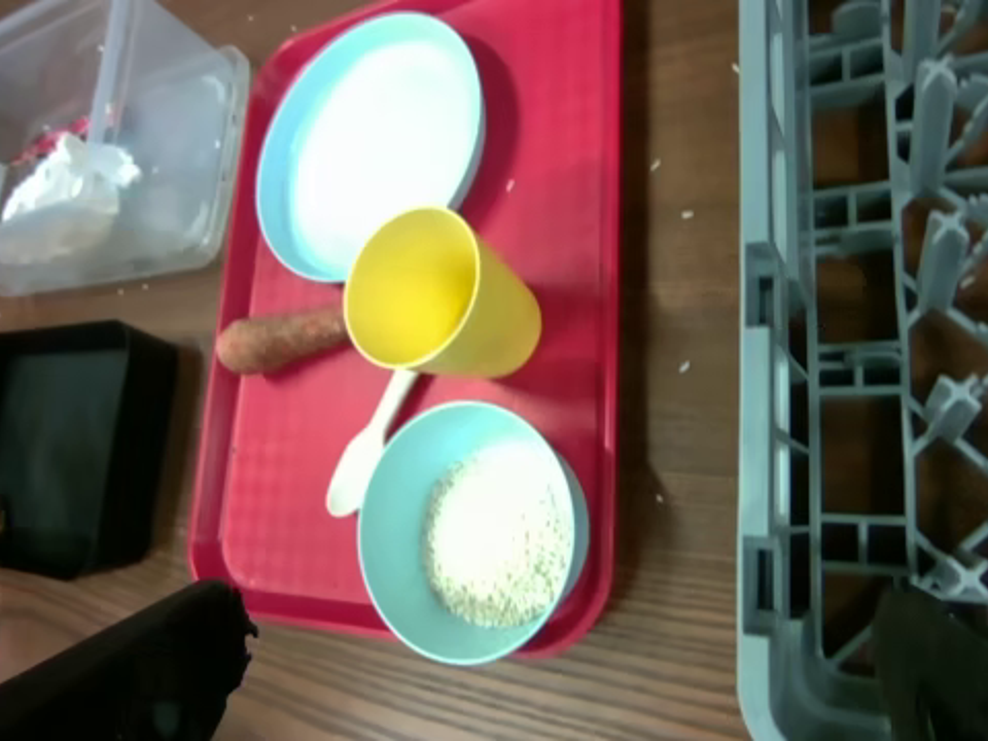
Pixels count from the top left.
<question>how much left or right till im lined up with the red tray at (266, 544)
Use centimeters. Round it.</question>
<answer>left by 19 cm</answer>
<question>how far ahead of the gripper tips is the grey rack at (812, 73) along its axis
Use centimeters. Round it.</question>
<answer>about 27 cm</answer>
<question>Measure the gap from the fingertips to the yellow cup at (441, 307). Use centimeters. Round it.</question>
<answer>about 27 cm</answer>
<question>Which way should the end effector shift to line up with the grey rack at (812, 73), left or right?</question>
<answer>right</answer>
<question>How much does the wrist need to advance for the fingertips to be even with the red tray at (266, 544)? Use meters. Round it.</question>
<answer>about 0.27 m</answer>
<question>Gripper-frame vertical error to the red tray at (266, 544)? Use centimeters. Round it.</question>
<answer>down by 21 cm</answer>
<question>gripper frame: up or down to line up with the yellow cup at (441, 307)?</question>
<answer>down</answer>
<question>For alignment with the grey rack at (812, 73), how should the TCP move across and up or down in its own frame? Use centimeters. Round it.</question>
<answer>right by 12 cm, up by 7 cm</answer>
